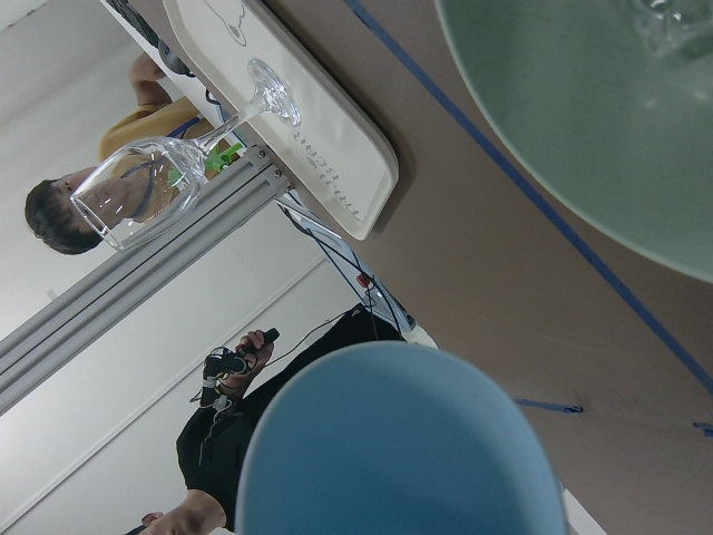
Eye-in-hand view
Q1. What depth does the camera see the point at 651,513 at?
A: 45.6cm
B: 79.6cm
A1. A

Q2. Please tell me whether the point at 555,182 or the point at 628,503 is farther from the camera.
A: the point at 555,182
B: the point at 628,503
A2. B

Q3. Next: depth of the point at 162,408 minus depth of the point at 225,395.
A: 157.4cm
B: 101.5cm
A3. B

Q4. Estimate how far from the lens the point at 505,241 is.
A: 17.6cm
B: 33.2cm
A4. B

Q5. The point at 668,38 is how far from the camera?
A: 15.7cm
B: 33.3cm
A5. A

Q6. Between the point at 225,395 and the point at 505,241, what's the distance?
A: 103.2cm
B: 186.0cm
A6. A

